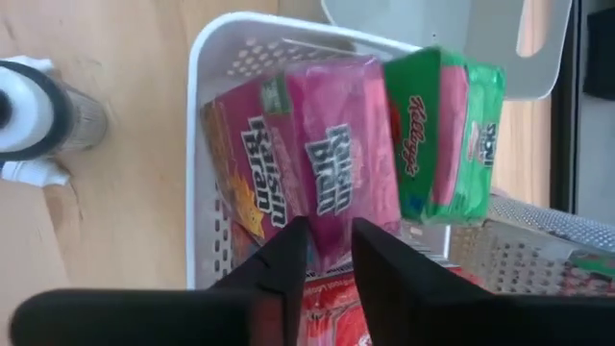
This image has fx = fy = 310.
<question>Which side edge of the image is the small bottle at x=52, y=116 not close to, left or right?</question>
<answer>Right.</answer>
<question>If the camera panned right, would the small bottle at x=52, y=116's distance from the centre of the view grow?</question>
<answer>Yes.</answer>
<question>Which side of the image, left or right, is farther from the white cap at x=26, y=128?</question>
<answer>Right.</answer>
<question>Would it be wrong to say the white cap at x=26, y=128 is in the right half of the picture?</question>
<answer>Yes.</answer>
